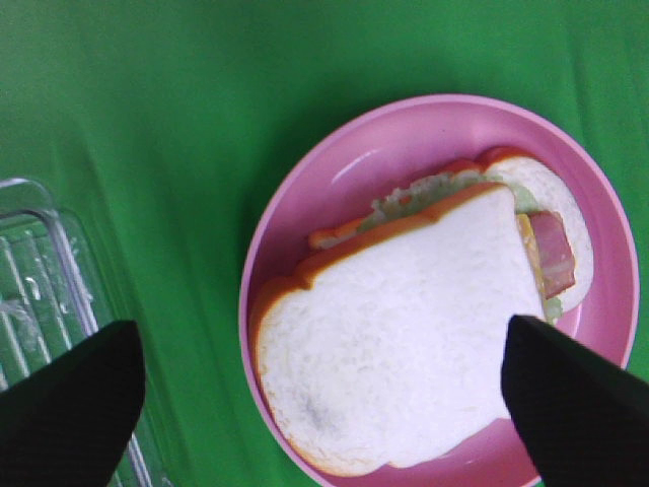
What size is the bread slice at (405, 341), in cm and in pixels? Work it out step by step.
Physical size: about 13.2 cm
Edge pixels: (266, 402), (534, 286)
Size in pixels = sqrt((534 - 266)^2 + (402 - 286)^2) = 292 px
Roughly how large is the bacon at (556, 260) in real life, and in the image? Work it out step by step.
Physical size: about 4.1 cm
Edge pixels: (546, 211), (562, 290)
Size in pixels = sqrt((562 - 546)^2 + (290 - 211)^2) = 81 px
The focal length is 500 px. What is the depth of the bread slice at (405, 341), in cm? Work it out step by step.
Depth = focal length * physical size / size in pixels = 500 * 13.2 / 292 = 22.6 cm
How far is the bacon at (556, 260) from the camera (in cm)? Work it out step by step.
Depth = focal length * physical size / size in pixels = 500 * 4.1 / 81 = 25.3 cm
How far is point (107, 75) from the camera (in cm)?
23.1
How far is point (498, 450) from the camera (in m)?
0.277
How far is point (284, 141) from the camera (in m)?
0.250
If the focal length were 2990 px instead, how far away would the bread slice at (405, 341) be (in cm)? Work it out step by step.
Depth = focal length * physical size / size in pixels = 2990 * 13.2 / 292 = 135.2 cm
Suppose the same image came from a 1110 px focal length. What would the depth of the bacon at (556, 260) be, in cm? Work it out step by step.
Depth = focal length * physical size / size in pixels = 1110 * 4.1 / 81 = 56.2 cm
